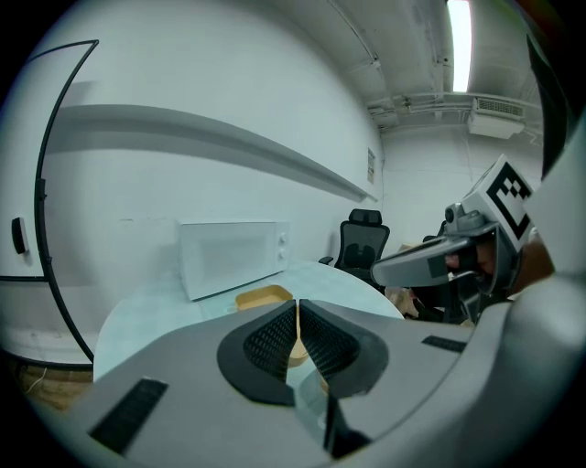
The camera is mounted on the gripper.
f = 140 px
Prompt: What depth does the camera see pixel (416, 196) at?
Response: Roughly 2.048 m from the viewpoint.

Prompt: What distance separates pixel (345, 238) from the camera?
Response: Maybe 1.450 m.

Prompt: Roughly how much farther back than pixel (366, 286) is pixel (417, 211)?
Response: That's about 1.477 m.

Prompt: How much distance lies between pixel (400, 280) and pixel (223, 260), point to point?
Response: 0.466 m or so.

Prompt: hey which is further back, pixel (400, 280) or pixel (283, 258)
Response: It would be pixel (283, 258).

